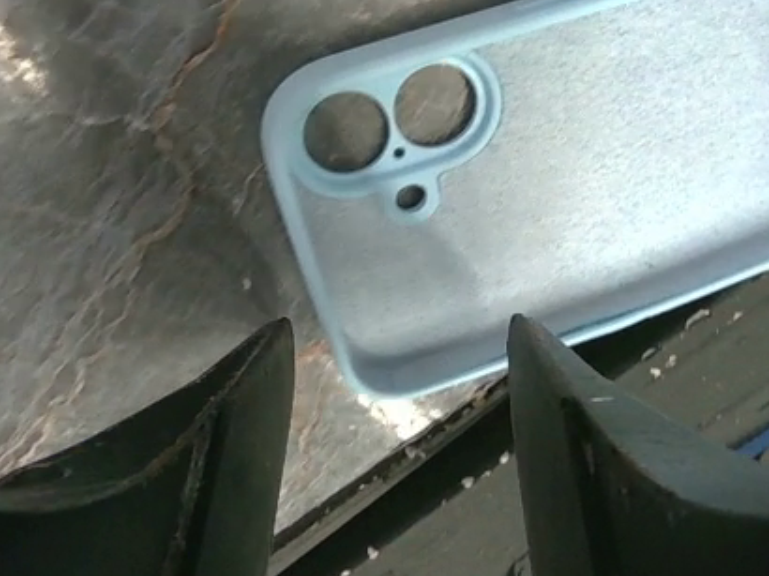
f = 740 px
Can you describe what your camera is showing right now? A light blue phone case lies on a cracked, stone-like grey surface near a dark edge, with two dark gripper fingers reaching in from the bottom of the view.
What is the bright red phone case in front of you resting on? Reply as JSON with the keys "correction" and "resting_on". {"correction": "the phone case is light blue, not bright red", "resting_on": "a grey, stone-like surface with brownish cracks"}
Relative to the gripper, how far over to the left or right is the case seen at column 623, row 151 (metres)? Right: 0.048 metres.
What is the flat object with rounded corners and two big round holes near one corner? A phone case
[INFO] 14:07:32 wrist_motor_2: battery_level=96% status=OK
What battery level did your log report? The log reported a battery level of 96%.
